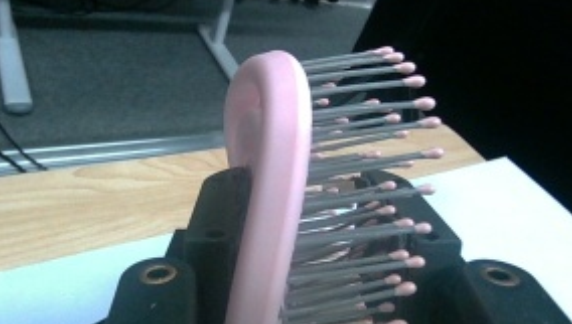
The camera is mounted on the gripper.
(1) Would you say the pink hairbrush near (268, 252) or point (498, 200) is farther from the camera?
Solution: point (498, 200)
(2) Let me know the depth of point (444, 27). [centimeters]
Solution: 135.5
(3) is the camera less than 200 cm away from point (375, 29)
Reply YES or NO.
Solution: YES
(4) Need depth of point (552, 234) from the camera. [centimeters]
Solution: 46.1
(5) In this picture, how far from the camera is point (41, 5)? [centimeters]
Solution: 161.7
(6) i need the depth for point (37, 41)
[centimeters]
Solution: 145.3
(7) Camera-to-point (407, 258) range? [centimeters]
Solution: 8.1
